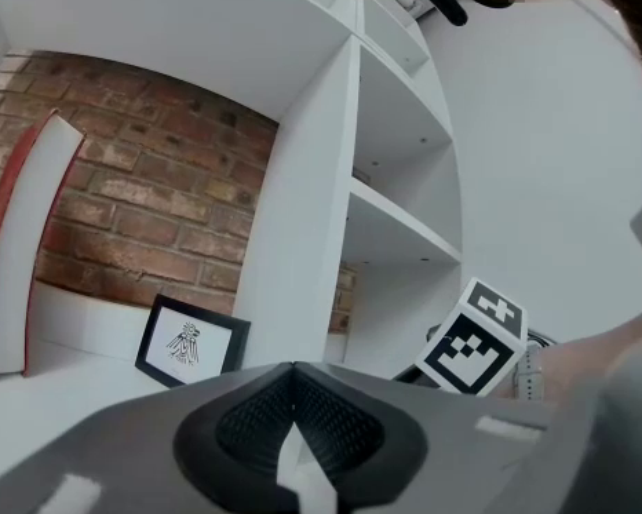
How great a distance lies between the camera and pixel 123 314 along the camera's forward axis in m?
0.219

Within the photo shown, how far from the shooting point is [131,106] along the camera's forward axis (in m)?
0.270

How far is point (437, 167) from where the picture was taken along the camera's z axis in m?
0.381

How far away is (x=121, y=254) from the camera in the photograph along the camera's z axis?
27.3 centimetres

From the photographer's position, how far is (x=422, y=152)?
16.12 inches

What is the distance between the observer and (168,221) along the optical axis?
0.328 meters

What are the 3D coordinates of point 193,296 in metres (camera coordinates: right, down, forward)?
(-0.243, 0.076, 0.349)

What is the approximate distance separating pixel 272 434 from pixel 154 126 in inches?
20.59

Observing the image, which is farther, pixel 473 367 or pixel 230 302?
pixel 230 302

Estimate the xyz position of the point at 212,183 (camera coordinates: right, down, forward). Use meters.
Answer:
(-0.220, -0.154, 0.383)

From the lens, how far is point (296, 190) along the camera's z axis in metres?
0.218

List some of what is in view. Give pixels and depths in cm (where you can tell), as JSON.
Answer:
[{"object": "brick back wall", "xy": [135, 204], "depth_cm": 29.0}, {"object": "white divider", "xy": [299, 204], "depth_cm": 20.4}, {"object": "red-and-white flat panel", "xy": [21, 245]}]

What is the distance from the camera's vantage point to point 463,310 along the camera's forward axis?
142mm

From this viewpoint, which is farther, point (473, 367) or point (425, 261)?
point (425, 261)

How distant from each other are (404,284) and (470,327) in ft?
0.823

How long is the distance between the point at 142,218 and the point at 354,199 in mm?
372

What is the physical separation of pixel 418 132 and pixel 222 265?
47.0 cm

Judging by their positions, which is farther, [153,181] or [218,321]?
[153,181]
